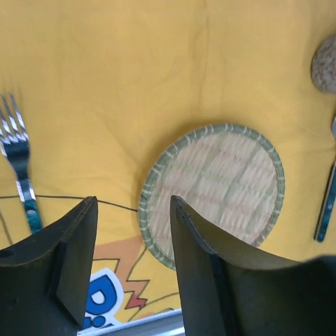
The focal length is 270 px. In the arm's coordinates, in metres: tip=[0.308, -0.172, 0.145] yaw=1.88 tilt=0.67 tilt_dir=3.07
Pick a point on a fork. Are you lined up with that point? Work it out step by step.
Fork: pixel (15, 150)
Where the gripper would land if lowered straight down: (96, 155)
Error right in the image: about -0.074 m
Error up in the image: about 0.010 m
Image right, in the arm's axes = (cos(yaw), sin(yaw)) = (cos(1.88), sin(1.88)) = (-0.304, 0.953)
Image up, in the arm's axes = (-sin(yaw), cos(yaw)) = (-0.953, -0.304)
Move = error right * image right + error up * image up = -0.074 * (-0.304, 0.953) + 0.010 * (-0.953, -0.304) = (0.013, -0.074) m
Goal = tip + move = (0.308, -0.172) + (0.013, -0.074) = (0.321, -0.246) m
Distance to move = sqrt(0.013^2 + (-0.074)^2) = 0.075 m
Lined up (within 0.02 m)? 0.075 >= 0.02, so no
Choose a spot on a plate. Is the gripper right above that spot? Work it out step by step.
Plate: pixel (211, 193)
Where the gripper would land if lowered straight down: (96, 155)
Error right in the image: about 0.130 m
Error up in the image: about -0.051 m
Image right, in the arm's axes = (cos(yaw), sin(yaw)) = (cos(1.88), sin(1.88)) = (-0.304, 0.953)
Image up, in the arm's axes = (-sin(yaw), cos(yaw)) = (-0.953, -0.304)
Move = error right * image right + error up * image up = 0.130 * (-0.304, 0.953) + (-0.051) * (-0.953, -0.304) = (0.009, 0.139) m
Goal = tip + move = (0.308, -0.172) + (0.009, 0.139) = (0.317, -0.033) m
Distance to move = sqrt(0.009^2 + 0.139^2) = 0.139 m
Lined up (within 0.02 m)? 0.139 >= 0.02, so no
